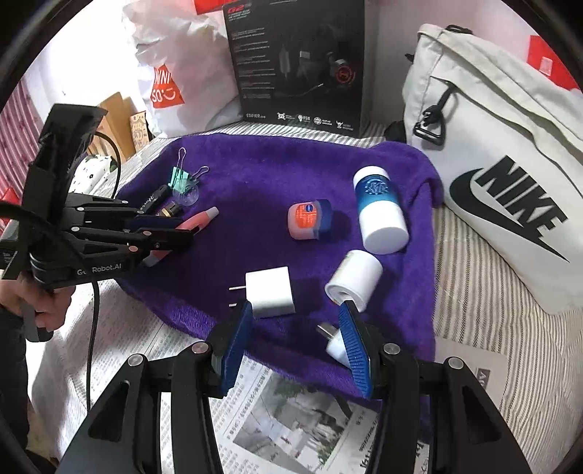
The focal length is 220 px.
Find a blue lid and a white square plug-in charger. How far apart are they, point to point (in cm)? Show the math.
Blue lid: at (326, 218), depth: about 17.3 cm
White square plug-in charger: at (270, 292), depth: about 13.4 cm
Difference in the image plane: about 6.3 cm
Depth difference = 17.3 - 13.4 = 3.9 cm
Distance = sqrt(difference in the image plane^2 + depth difference^2) = sqrt(6.3^2 + 3.9^2) = 7.4 cm
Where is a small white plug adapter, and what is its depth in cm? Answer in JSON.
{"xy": [333, 345], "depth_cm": 11.7}
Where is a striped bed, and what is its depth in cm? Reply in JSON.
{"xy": [485, 292], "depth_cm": 14.6}
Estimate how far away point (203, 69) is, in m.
0.246
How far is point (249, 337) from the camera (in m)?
0.105
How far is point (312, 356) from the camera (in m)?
0.132
